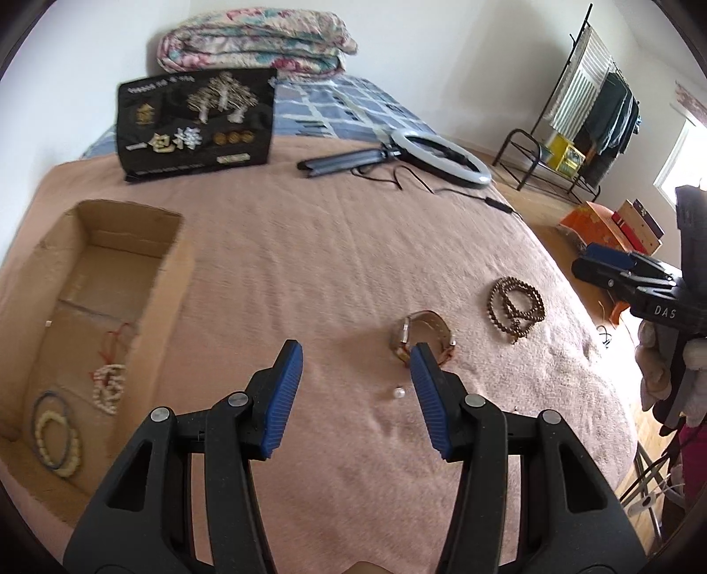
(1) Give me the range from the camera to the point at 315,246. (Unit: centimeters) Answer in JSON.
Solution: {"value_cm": 28.8}
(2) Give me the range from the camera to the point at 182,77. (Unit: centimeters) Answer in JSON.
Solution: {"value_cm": 22.2}
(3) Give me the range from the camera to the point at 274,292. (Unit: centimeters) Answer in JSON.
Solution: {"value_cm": 23.9}
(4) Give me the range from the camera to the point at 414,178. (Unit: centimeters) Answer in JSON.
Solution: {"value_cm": 45.6}
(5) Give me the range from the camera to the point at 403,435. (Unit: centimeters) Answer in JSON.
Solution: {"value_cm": 18.6}
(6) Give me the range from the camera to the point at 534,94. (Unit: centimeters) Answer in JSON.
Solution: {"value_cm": 140.5}
